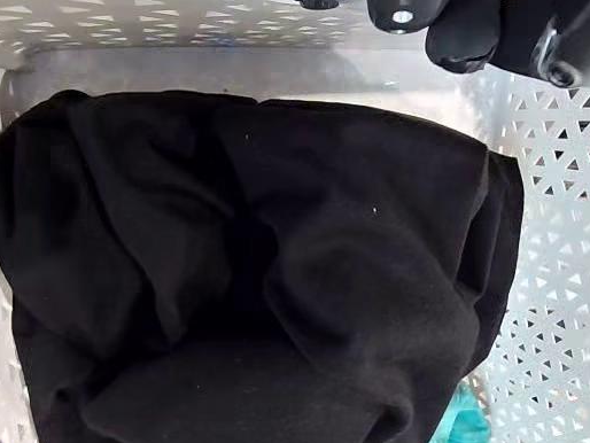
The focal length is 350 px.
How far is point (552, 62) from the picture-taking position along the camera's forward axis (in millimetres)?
49

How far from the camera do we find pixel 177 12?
0.102m

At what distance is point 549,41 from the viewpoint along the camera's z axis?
0.141ft

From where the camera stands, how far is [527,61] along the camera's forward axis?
0.061 m

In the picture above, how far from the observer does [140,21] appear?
11.1 centimetres

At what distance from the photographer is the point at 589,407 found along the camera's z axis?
0.501 feet
